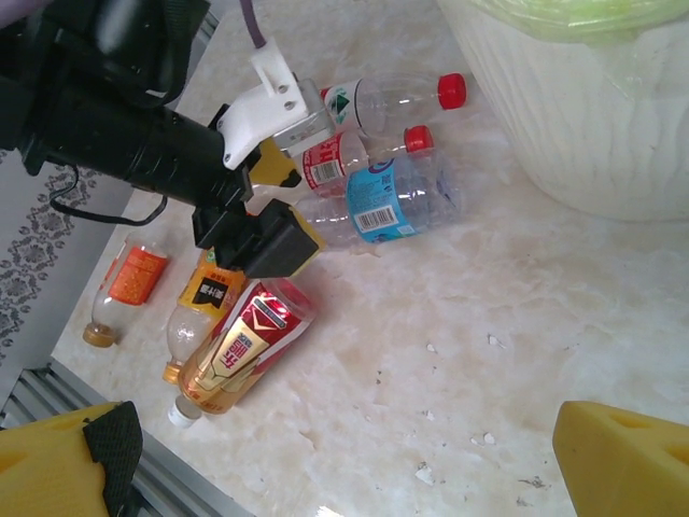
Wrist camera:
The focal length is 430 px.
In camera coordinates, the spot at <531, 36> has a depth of 18.2 cm.
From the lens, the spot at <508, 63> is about 21.0 cm away.
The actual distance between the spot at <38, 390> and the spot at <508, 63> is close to 78.3 cm.
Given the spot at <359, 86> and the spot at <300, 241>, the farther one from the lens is the spot at <359, 86>.
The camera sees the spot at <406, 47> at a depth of 51.1 cm.
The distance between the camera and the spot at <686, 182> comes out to 24.8 cm.
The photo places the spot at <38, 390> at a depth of 66.0 cm.
